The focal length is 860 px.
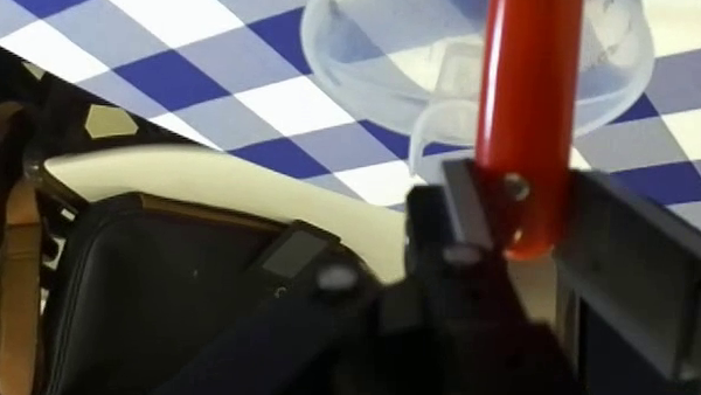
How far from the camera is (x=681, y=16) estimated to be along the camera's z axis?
1.019ft

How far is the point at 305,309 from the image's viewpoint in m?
0.117

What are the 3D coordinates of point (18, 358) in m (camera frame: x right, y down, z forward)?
(-0.354, 0.170, 0.940)

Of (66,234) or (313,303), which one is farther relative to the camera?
(66,234)

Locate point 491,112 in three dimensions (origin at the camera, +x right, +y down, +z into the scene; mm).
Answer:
(26, -16, 157)

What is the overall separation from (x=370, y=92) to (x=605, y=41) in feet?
0.202

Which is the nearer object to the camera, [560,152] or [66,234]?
[560,152]

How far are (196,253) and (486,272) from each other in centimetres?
94.4

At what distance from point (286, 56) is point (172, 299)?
0.718 m

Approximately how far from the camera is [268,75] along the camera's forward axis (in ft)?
1.292

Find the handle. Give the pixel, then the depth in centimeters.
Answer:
(538, 15), 15.0 centimeters

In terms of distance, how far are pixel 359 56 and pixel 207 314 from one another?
35.70 inches

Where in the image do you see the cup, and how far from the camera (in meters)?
(367, 5), 0.192 meters

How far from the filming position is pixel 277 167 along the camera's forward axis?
478mm

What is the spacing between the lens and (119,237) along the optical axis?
3.226 ft

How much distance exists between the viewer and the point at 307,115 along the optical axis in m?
0.421

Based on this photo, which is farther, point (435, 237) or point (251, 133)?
point (251, 133)

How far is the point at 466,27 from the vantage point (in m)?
0.192

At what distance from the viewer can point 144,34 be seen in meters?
0.379
